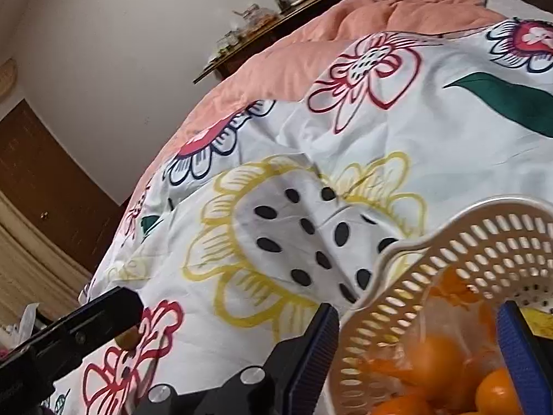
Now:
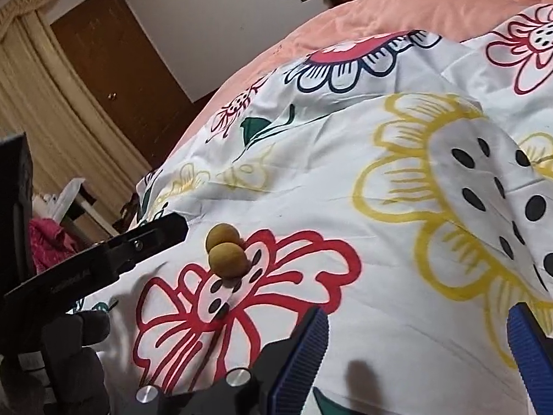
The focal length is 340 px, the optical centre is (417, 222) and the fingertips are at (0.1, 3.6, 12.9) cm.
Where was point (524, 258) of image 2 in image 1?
[326, 281]
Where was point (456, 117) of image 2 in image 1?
[265, 178]
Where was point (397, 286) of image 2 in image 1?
[202, 325]
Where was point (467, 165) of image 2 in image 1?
[269, 217]
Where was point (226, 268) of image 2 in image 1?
[124, 344]
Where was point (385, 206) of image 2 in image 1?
[200, 269]
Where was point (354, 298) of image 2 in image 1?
[178, 339]
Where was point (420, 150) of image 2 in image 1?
[227, 217]
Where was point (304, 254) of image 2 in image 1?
[161, 318]
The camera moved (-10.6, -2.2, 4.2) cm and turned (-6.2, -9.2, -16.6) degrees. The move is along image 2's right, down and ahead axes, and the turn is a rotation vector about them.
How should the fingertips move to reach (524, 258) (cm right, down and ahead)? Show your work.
Match in image 1: (326, 281)
Lens distortion: small
With the camera's turn undone = (326, 281) rotated by (6.2, 9.2, 16.6) degrees = (375, 223)
Parallax in x = 375 − 524 = -149 px
Pixels from centre = 375 − 417 = -42 px
Depth = (focal length × move right − pixels from centre × move ahead) ÷ parallax = (340 × (-10.6) − (-42) × 4.2) ÷ (-149) = (-3604 − (-176.4)) ÷ (-149) = -3427.6 ÷ (-149) = 23.0 cm
Right of the camera ≈ 7.5 cm
Down from the camera ≈ 2.6 cm
From the fingertips = (right, down, depth) − fingertips = (7.5, 2.6, 23.0) − (0.1, 3.6, 12.9) = (7.4, -1.0, 10.1) cm
Between the fingers? no
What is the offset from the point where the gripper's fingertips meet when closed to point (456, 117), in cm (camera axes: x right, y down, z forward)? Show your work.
Match in image 1: (265, 178)
Lens distortion: too large to triangulate
Depth ≈ 26.5 cm
Right of the camera ≈ 3.1 cm
Down from the camera ≈ -8.5 cm
From the fingertips = (right, down, depth) − fingertips = (3.1, -8.5, 26.5) − (0.1, 3.6, 12.9) = (3.0, -12.1, 13.6) cm
Between the fingers? no
